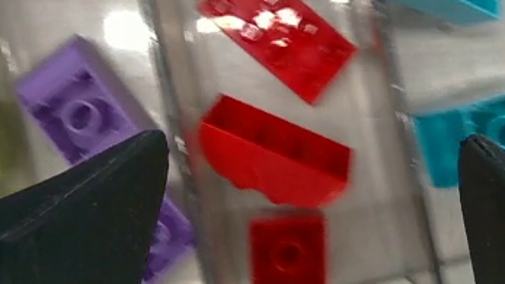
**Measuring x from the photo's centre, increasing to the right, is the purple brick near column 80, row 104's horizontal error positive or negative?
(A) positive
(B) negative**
(B) negative

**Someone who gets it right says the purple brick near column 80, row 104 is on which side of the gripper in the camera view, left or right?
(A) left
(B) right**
(A) left

